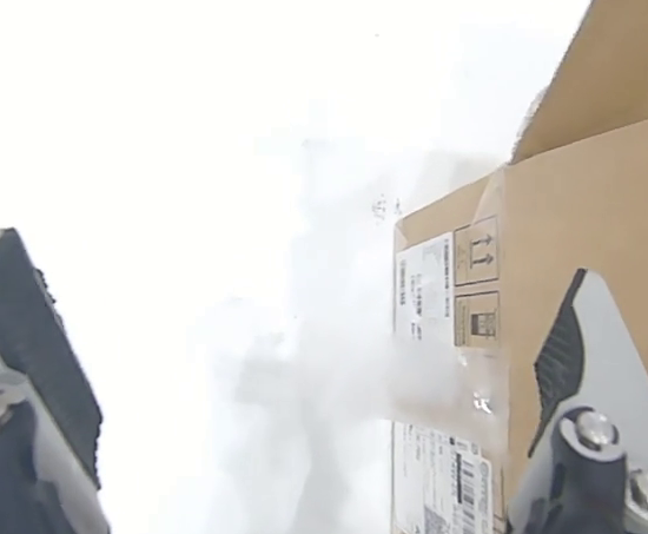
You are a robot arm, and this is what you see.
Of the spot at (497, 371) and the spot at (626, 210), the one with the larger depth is the spot at (497, 371).
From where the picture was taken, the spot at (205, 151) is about forty-one centimetres away.
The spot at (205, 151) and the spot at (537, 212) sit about twenty-four centimetres from each other.
